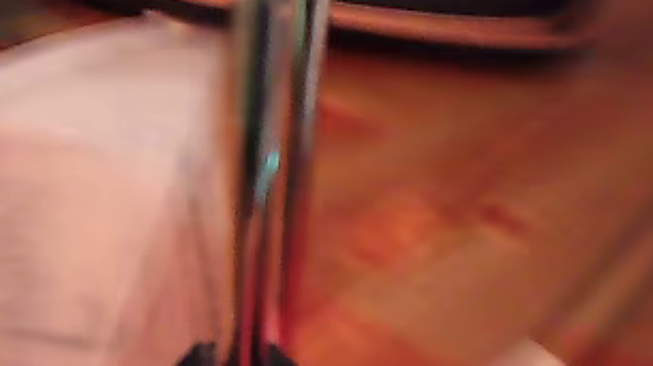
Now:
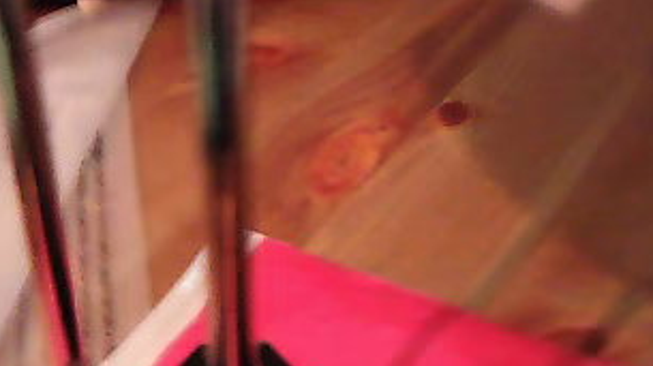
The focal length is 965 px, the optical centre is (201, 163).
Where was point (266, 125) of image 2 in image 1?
[317, 189]
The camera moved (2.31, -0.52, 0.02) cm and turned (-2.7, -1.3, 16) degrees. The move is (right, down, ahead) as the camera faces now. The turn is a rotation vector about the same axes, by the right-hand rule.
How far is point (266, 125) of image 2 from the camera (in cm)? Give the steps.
Same point in image 1: (317, 189)
Lens distortion: small
Corrected for the turn = (317, 189) rotated by (2.7, 1.3, -16) degrees = (335, 108)
Shift in x = 335 - 266 = 69 px
Pixels from centre = 335 - 201 = 134 px
Depth = (focal length * move right - pixels from centre * move ahead) / shift = (965 * 2.31 - 134 * 0.02) / 69 = (2229.15 - 2.68) / 69 = 2226.47 / 69 = 32.3 cm
